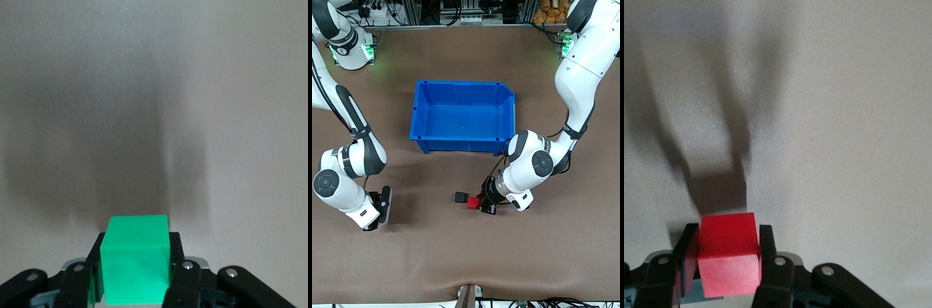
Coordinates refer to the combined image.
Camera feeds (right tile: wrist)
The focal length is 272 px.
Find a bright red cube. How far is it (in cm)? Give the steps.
Location: (727, 253)
Endpoints: (725, 214), (732, 294)
Size in pixels = sqrt((732 - 725)^2 + (294 - 214)^2) = 80 px
Real size: about 4.6 cm
Distance from the camera = focal length * real size / size in pixels = 272 * 4.6 / 80 = 15.6 cm
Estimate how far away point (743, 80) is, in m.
0.145
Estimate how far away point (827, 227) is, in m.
0.233
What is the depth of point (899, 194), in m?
0.220
